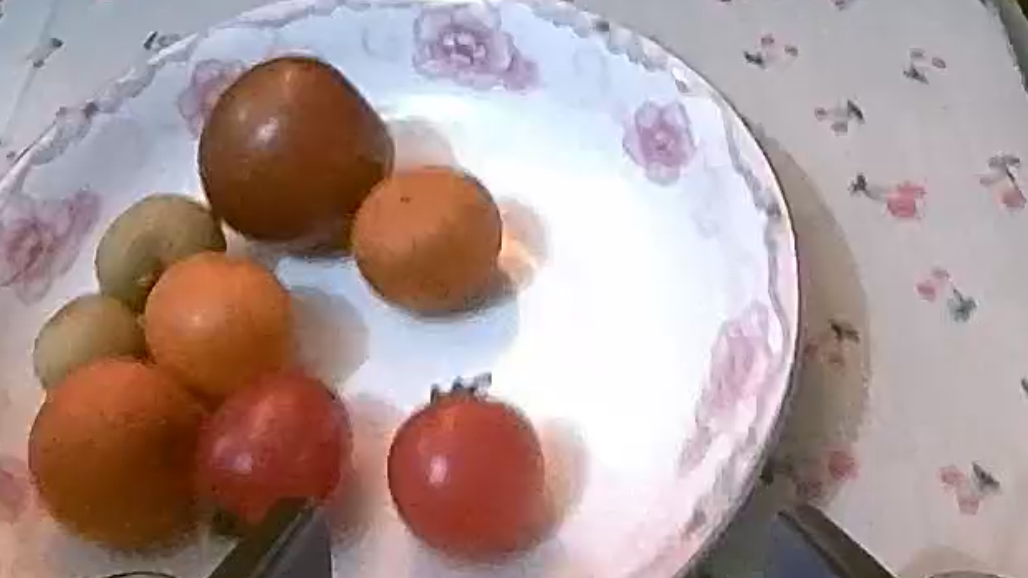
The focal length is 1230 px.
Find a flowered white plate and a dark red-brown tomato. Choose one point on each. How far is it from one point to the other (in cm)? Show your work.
Flowered white plate: at (628, 259), depth ≈ 25.8 cm
Dark red-brown tomato: at (292, 151), depth ≈ 25.0 cm
Difference in the image plane ≈ 7.3 cm
Depth difference = 25.8 - 25.0 = 0.8 cm
Straight-line distance = √(difference in the image plane² + depth difference²) = √(7.3² + 0.8²) = 7.3 cm
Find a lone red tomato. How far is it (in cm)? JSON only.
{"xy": [469, 479], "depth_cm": 20.9}
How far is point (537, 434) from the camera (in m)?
0.237
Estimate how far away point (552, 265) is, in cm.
26.3
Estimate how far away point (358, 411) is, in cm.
24.6
